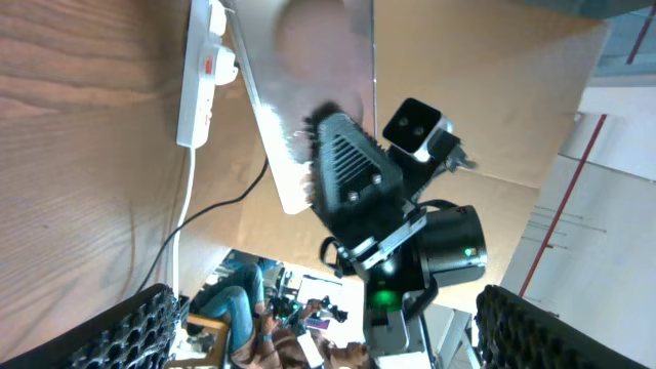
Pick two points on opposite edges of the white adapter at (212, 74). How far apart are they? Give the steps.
Real size: about 6.8 cm
Endpoints: (184, 72), (235, 77)
Apparent size = sqrt((235 - 184)^2 + (77 - 72)^2) = 51 px
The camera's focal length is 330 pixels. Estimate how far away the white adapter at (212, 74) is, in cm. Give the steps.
Depth = focal length * real size / apparent size = 330 * 6.8 / 51 = 44.0 cm
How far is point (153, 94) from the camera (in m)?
0.403
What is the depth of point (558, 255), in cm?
299.8
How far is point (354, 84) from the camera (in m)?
0.200
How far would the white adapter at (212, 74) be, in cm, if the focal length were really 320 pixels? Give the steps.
Depth = focal length * real size / apparent size = 320 * 6.8 / 51 = 42.7 cm
